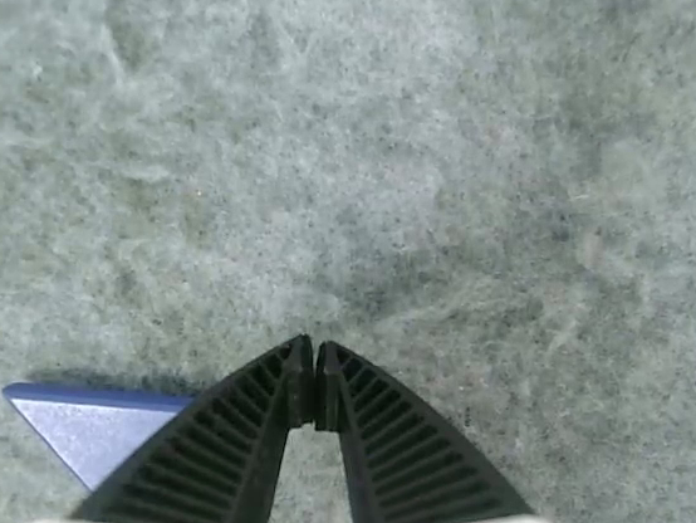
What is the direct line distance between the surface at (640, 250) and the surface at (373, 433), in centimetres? 9.6 cm
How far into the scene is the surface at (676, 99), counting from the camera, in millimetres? 154 mm
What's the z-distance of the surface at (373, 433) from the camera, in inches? 4.1 in
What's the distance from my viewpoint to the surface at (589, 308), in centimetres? 15.2 cm
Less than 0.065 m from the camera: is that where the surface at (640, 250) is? no
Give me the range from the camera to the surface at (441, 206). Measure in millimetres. 148 mm
